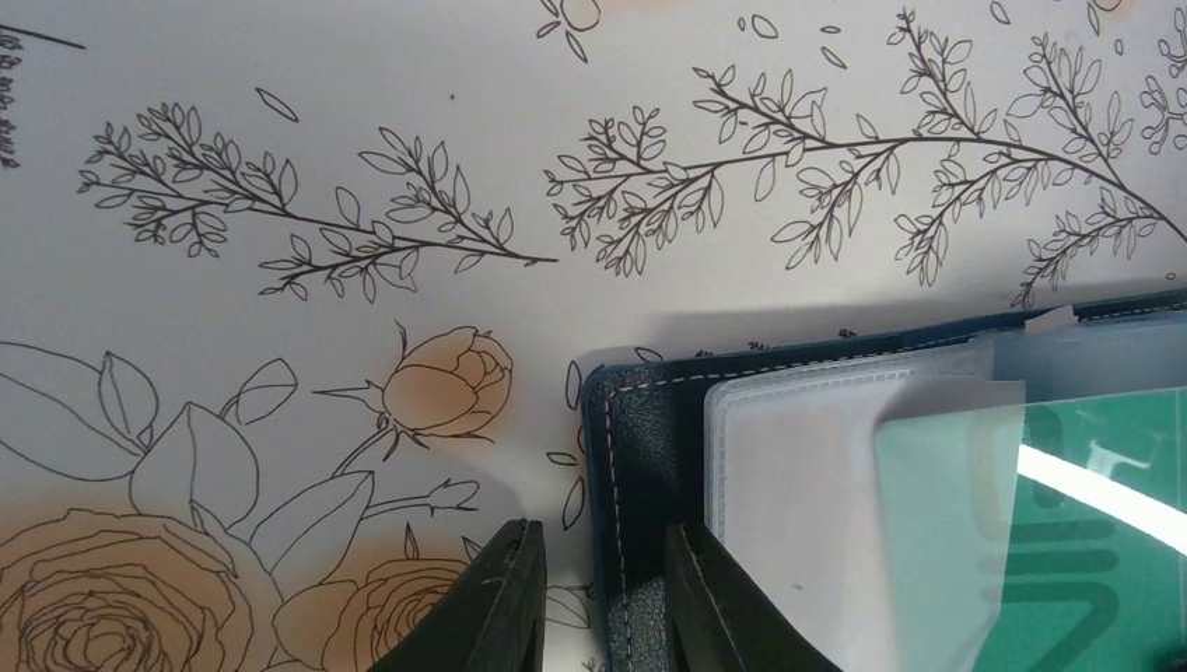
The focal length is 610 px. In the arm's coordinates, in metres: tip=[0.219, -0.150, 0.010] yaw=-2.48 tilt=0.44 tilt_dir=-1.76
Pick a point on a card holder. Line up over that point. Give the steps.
Card holder: pixel (644, 398)
Where the gripper would land: (597, 539)
Error right in the picture ~ 0.008 m
Error up in the picture ~ 0.023 m
Picture right, in the arm's axes = (cos(yaw), sin(yaw)) = (cos(-2.48), sin(-2.48)) = (-0.789, -0.614)
Picture up, in the arm's axes = (-sin(yaw), cos(yaw)) = (0.614, -0.789)
Move = error right * picture right + error up * picture up = 0.008 * (-0.789, -0.614) + 0.023 * (0.614, -0.789) = (0.008, -0.023) m
Target = tip + move = (0.219, -0.150) + (0.008, -0.023) = (0.227, -0.173) m
Distance to move = sqrt(0.008**2 + (-0.023)**2) = 0.024 m
Already lined up (within 0.02 m)? 0.024 >= 0.02, so no
